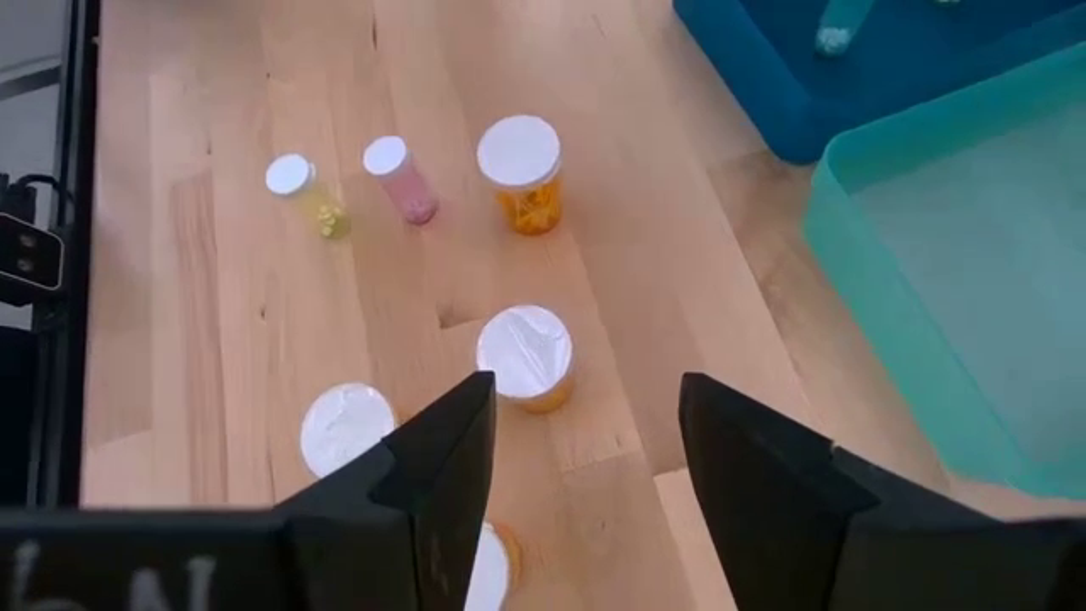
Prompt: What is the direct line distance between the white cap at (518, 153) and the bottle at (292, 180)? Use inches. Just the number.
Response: 5.2

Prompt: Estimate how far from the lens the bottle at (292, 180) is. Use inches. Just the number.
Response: 12.4

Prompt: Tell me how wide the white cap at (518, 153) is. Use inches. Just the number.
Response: 1.7

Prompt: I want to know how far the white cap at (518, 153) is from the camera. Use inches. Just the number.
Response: 11.7

